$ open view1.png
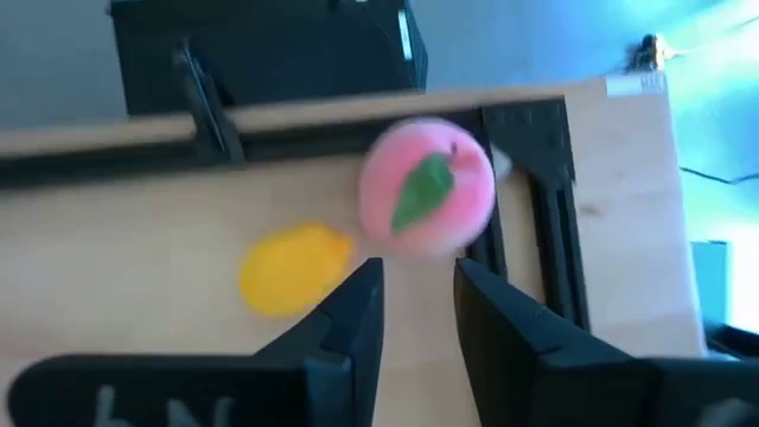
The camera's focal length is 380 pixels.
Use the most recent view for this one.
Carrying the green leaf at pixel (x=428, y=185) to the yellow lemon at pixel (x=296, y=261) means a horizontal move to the left in the frame.
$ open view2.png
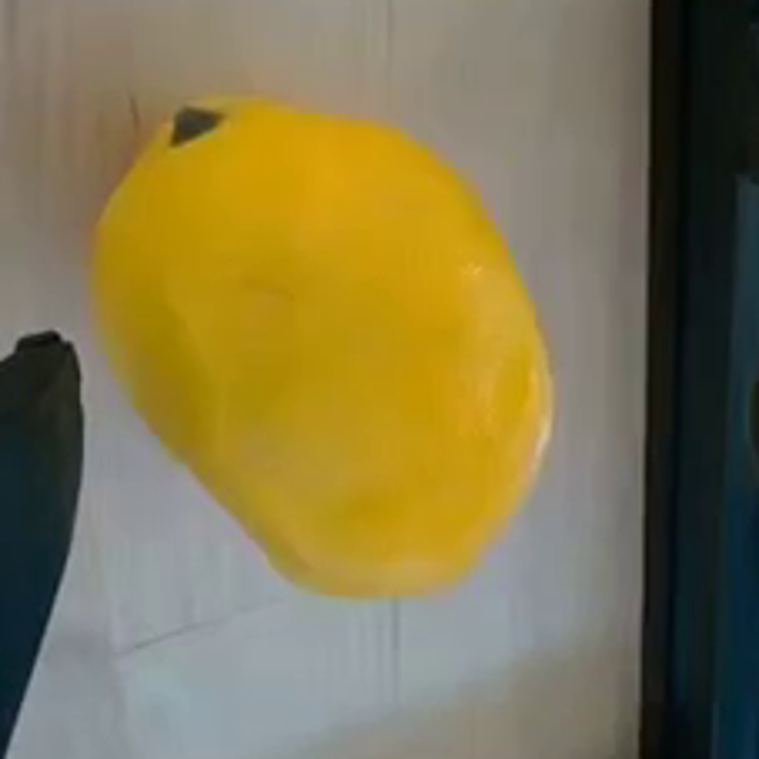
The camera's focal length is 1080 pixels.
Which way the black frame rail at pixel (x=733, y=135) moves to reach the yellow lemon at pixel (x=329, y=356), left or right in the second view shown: left.
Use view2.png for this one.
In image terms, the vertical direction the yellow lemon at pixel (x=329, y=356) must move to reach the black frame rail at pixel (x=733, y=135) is up.
